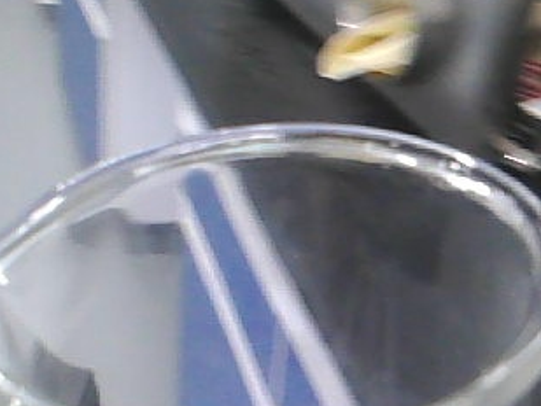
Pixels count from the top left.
<question>How far is the point at (510, 91) away from the point at (9, 49)? Give it in centimetres.</question>
<answer>242 cm or so.</answer>
<question>I'd like the distance from the camera to the point at (9, 49). Give it in centimetres.</question>
<answer>Around 288 cm.</answer>
<question>Report the point-to-point distance between the point at (386, 198) and the point at (212, 135). Give it in centimetres.</question>
<answer>Best guess: 3 cm.</answer>
<question>How far back from the lens is the point at (212, 135)? Give it in centimetres.</question>
<answer>Looks like 14 cm.</answer>
<question>Checking: how far is the point at (281, 205) from my camera right now? Give it in centimetres.</question>
<answer>The camera is 14 cm from the point at (281, 205).</answer>
<question>I'm trying to figure out how much farther back the point at (510, 91) is than the point at (386, 198). Any idea? Give it in centimetres.</question>
<answer>My estimate is 61 cm.</answer>
